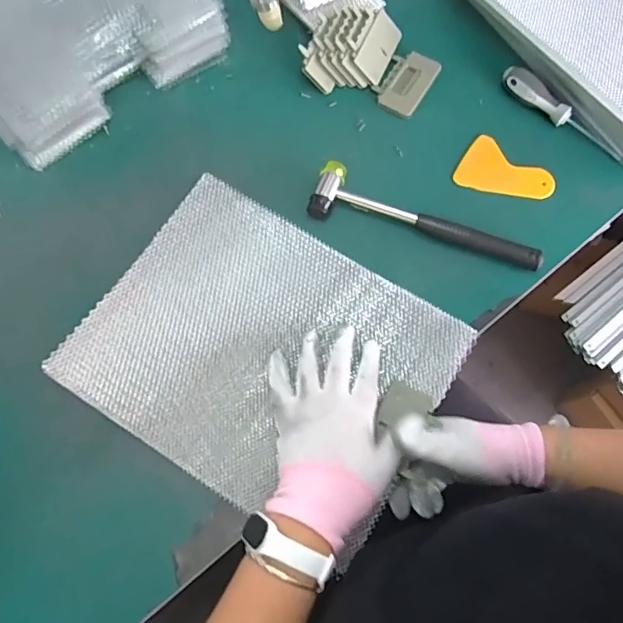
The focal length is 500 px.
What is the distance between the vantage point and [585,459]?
40.3 centimetres

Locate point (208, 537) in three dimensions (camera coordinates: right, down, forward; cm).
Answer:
(-8.7, 19.5, 44.7)

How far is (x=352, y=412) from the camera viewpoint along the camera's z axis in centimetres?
42.9

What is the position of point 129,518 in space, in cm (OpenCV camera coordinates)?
(-17.4, 19.9, 50.7)

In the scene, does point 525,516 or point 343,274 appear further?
point 343,274

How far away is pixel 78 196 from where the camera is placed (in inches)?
21.84

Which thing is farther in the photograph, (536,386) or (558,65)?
(536,386)

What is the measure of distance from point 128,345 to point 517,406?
95.1 cm

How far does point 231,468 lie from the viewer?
1.495 ft

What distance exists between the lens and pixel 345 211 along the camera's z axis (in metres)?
0.524

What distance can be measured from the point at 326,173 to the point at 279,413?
25.1cm

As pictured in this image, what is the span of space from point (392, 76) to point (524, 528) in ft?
1.598

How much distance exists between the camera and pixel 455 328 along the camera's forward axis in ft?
1.572

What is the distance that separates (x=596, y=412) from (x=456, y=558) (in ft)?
2.683

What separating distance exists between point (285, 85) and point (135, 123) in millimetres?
175

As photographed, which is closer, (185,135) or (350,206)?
(350,206)

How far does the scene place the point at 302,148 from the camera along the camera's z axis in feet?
1.842

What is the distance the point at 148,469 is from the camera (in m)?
0.519

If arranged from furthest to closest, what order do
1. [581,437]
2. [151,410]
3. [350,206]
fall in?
[350,206] > [151,410] > [581,437]

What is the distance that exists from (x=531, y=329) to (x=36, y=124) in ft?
3.233

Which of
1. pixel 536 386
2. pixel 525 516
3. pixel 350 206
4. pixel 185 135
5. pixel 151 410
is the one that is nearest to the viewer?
pixel 525 516

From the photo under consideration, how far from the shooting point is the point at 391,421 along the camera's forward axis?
1.487 feet

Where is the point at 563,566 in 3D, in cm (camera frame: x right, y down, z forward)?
(13.7, 13.8, 26.3)
